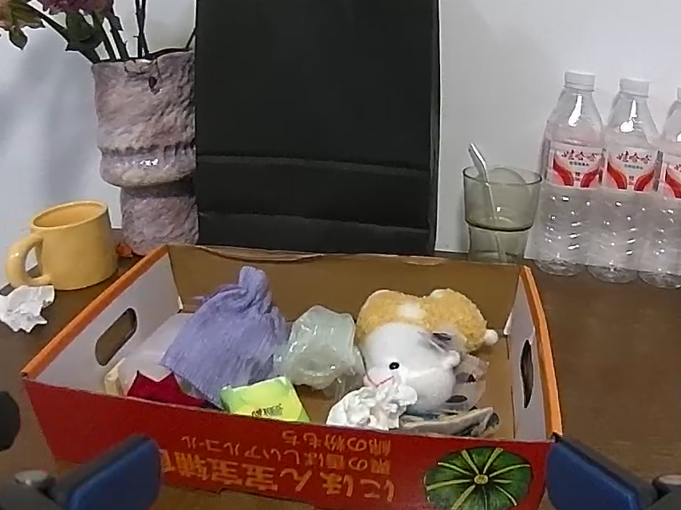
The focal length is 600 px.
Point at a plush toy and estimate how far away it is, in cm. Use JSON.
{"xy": [444, 311], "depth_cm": 45.8}
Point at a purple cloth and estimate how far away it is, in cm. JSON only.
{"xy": [232, 336], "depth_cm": 43.4}
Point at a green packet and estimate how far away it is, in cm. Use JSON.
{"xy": [272, 397], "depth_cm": 38.4}
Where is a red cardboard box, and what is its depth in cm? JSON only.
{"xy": [343, 469], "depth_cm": 32.1}
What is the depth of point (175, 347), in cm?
39.8
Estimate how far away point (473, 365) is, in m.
0.456
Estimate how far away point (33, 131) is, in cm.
78.8
